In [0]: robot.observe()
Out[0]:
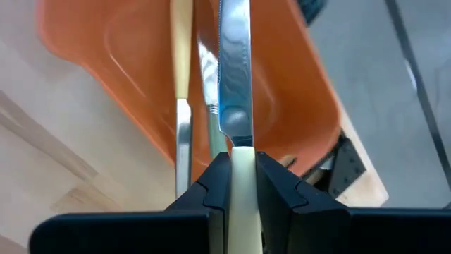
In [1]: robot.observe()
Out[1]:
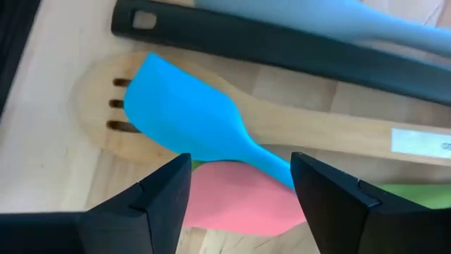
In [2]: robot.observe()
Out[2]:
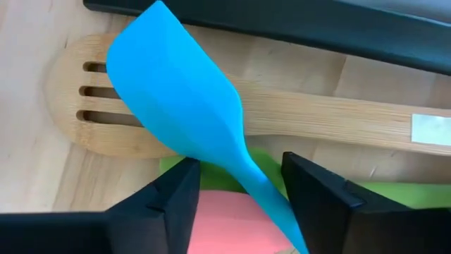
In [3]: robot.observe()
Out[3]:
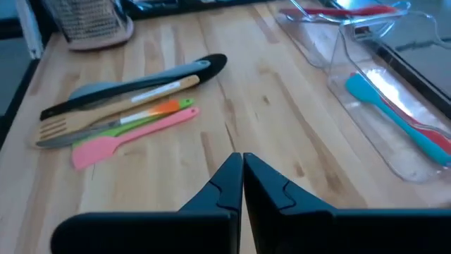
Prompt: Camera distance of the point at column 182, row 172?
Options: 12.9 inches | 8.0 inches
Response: 12.9 inches

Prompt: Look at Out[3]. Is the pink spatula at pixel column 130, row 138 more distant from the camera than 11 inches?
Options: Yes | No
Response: Yes

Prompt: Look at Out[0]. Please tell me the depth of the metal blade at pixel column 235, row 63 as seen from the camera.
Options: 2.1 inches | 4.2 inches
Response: 4.2 inches

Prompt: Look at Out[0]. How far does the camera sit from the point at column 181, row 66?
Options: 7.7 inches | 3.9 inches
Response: 7.7 inches

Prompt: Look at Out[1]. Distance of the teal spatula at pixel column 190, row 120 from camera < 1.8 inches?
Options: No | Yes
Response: No

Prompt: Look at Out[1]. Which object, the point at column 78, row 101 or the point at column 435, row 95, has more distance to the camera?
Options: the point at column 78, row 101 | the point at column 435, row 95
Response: the point at column 78, row 101

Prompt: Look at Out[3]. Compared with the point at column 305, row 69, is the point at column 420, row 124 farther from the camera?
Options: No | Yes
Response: No

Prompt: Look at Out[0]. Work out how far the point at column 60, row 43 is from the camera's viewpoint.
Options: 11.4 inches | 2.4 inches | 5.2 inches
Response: 5.2 inches

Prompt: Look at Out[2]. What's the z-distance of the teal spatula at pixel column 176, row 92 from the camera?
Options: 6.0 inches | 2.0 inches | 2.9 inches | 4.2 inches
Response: 2.9 inches

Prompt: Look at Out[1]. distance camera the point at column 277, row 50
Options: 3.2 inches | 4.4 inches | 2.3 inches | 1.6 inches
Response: 4.4 inches

